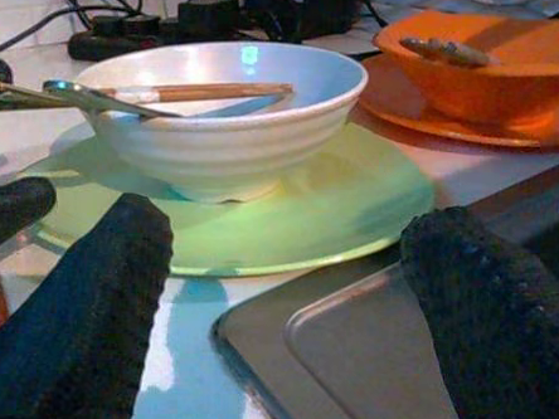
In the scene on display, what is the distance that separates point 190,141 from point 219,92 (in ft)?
0.238

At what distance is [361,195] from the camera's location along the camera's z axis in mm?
285

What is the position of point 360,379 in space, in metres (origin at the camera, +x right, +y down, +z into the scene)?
(0.029, 0.060, 0.181)

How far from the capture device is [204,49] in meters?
0.341

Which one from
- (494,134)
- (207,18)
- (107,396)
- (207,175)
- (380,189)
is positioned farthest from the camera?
(207,18)

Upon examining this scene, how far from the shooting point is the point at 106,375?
0.219ft

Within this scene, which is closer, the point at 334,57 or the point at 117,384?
the point at 117,384

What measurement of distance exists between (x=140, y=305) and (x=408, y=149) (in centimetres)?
30.3

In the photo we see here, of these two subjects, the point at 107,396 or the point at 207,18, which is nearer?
the point at 107,396

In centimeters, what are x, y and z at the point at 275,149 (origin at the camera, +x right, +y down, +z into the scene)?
(-0.2, -2.8, 23.0)

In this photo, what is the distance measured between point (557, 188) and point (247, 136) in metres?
0.199

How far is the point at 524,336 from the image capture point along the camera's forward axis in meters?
0.067

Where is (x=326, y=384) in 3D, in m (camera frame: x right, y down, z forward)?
(0.016, 0.061, 0.180)

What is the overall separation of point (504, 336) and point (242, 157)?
0.171 m

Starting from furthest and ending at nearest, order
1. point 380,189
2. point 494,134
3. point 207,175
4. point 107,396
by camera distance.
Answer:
point 494,134 > point 380,189 > point 207,175 > point 107,396

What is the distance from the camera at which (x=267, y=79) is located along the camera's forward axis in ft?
1.110

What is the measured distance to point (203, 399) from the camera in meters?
0.182

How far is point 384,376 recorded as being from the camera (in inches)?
7.20

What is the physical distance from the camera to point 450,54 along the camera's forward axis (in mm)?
290

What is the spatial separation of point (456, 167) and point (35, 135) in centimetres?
33.2

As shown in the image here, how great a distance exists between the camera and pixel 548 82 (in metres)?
0.319

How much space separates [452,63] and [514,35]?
159 millimetres

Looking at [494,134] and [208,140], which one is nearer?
[208,140]
